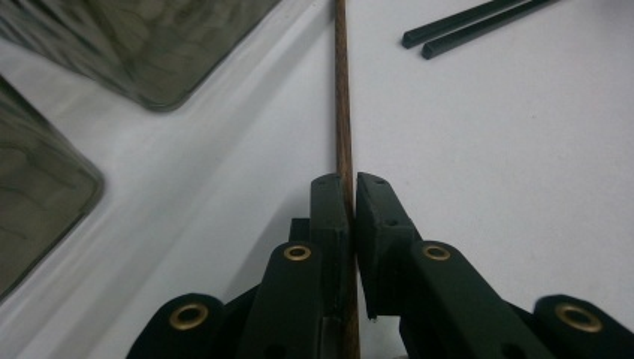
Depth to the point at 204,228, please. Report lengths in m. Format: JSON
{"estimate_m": 0.109}
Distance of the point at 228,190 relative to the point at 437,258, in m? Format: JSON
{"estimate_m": 0.076}
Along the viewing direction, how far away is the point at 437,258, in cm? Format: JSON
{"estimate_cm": 6.8}
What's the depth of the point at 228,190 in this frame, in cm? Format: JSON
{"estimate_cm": 11.6}
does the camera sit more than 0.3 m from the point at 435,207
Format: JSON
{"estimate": false}
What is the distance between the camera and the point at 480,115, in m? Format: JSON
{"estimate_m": 0.141}
